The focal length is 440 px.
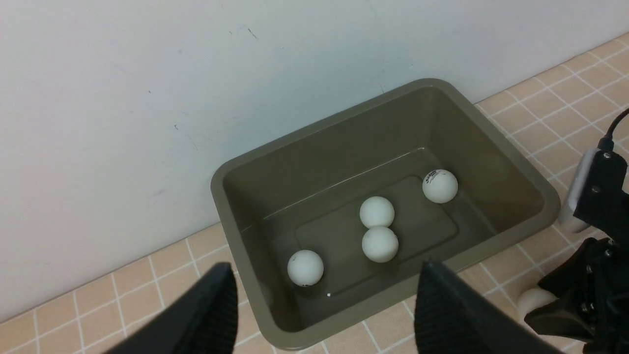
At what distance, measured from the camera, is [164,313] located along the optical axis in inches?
3.43

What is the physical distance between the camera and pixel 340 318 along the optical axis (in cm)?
38.5

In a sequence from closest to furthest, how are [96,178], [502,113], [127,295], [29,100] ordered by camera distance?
[29,100], [96,178], [127,295], [502,113]

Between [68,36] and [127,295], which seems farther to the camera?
[127,295]

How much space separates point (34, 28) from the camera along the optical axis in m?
0.314

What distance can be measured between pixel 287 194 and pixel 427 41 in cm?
24.3

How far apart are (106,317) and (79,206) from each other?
0.465 ft

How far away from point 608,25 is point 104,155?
68.7cm

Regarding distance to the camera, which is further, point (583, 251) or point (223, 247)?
point (223, 247)

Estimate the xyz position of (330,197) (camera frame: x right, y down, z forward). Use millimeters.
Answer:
(18, 20, 565)

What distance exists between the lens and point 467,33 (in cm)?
52.0

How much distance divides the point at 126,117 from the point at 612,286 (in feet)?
1.389

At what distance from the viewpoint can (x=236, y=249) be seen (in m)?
0.442

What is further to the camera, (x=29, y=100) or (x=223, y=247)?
(x=223, y=247)

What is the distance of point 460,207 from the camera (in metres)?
0.537

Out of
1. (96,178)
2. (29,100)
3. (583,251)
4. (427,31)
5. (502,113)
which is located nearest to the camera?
(29,100)

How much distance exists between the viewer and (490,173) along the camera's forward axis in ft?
1.618

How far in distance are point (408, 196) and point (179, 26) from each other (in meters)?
0.329

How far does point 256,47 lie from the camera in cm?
40.7

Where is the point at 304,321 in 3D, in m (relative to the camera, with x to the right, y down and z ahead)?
(-0.013, 0.150, 0.480)

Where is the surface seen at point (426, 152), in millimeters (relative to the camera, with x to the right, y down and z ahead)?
(145, -40, 589)

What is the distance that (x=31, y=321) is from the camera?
1.709 feet

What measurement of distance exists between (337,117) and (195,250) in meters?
0.238
